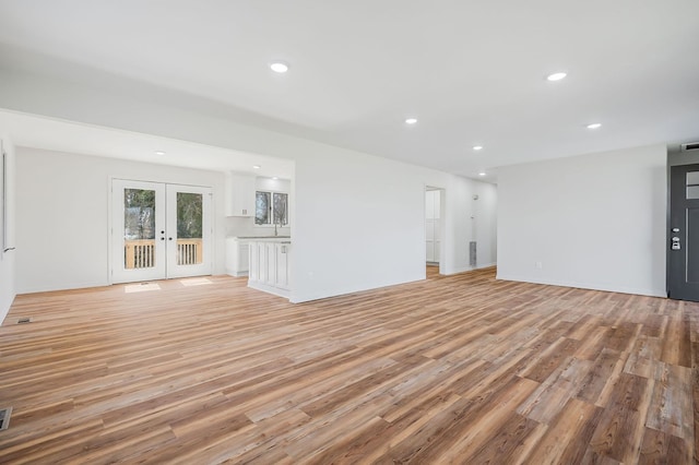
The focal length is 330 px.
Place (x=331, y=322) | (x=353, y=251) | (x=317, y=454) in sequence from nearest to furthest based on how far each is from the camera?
(x=317, y=454) < (x=331, y=322) < (x=353, y=251)

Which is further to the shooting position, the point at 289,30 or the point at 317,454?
the point at 289,30

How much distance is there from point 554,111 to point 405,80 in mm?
2058

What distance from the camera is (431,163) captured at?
713cm

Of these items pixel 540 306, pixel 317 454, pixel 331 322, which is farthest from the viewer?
pixel 540 306

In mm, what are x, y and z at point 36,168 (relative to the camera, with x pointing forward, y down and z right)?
(5934, -1143, -5596)

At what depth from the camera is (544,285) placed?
666cm

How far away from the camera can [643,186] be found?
5691mm

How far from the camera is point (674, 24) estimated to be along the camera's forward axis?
2.27 m

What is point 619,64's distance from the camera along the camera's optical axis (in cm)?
282

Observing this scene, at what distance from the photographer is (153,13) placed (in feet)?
7.15

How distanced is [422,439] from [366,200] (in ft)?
15.6

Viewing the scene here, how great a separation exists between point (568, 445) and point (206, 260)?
312 inches

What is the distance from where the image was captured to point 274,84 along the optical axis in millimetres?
3260

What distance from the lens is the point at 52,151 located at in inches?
239

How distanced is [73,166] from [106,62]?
15.5 feet

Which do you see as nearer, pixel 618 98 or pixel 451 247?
pixel 618 98

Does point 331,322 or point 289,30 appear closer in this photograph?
point 289,30

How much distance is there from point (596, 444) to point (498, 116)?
11.5 ft

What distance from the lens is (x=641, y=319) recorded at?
13.9ft

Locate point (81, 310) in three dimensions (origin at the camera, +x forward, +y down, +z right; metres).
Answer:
(4.68, 1.10, -3.78)

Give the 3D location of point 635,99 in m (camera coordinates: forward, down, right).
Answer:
(3.59, -1.44, 3.09)

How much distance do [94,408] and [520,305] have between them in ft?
16.8
